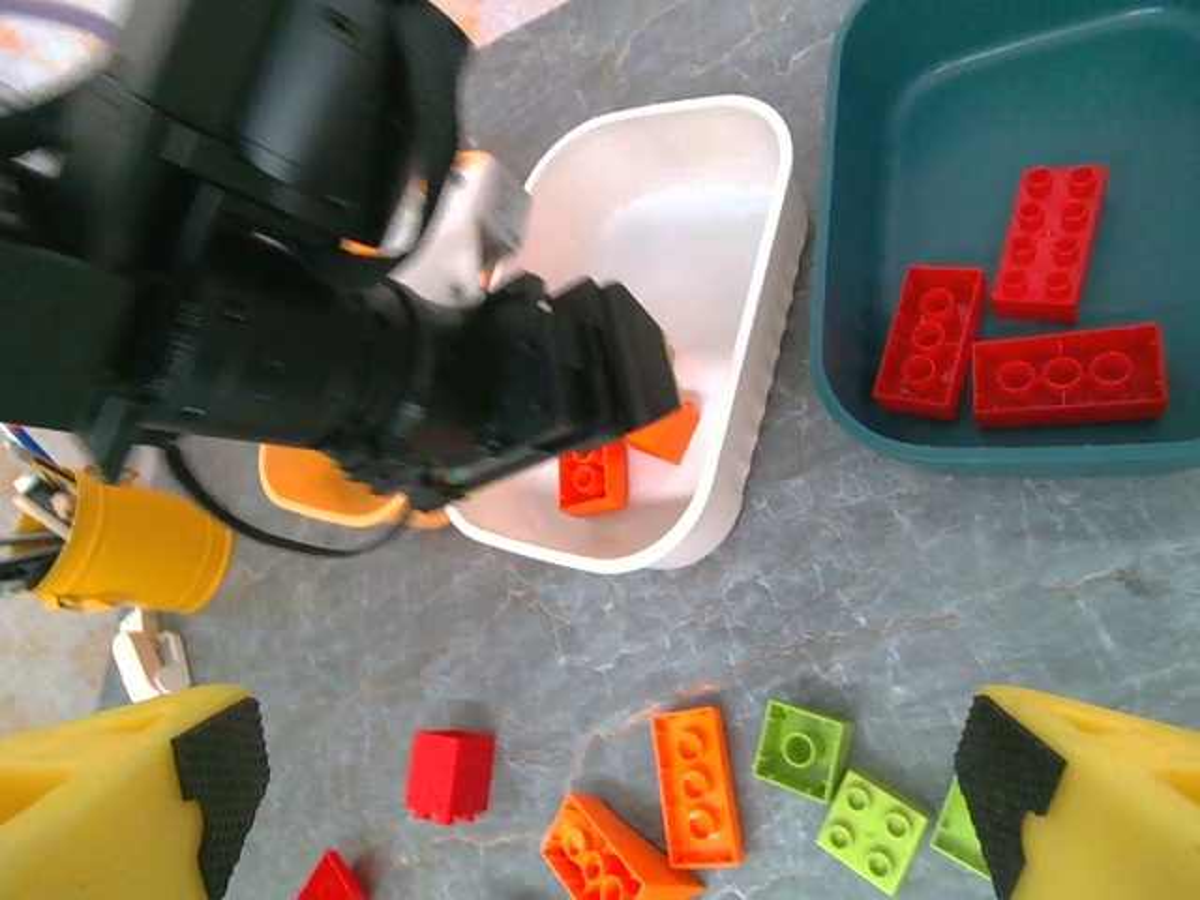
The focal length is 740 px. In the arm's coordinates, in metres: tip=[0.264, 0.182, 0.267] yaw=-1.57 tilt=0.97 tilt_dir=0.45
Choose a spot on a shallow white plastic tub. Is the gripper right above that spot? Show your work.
Shallow white plastic tub: at (657, 225)
Going straight down, the gripper lands at: (947, 728)
Error right in the picture: about -0.117 m
Error up in the picture: about 0.286 m
Picture right, in the arm's axes = (cos(yaw), sin(yaw)) = (cos(-1.57), sin(-1.57)) = (0.001, -1.000)
Picture up, in the arm's axes = (-sin(yaw), cos(yaw)) = (1.000, 0.001)
Move = error right * picture right + error up * picture up = -0.117 * (0.001, -1.000) + 0.286 * (1.000, 0.001) = (0.286, 0.117) m
Target = tip + move = (0.264, 0.182) + (0.286, 0.117) = (0.550, 0.299) m
Length of the move = sqrt(0.286^2 + 0.117^2) = 0.309 m
Lined up (within 0.02 m)? 0.309 >= 0.02, so no
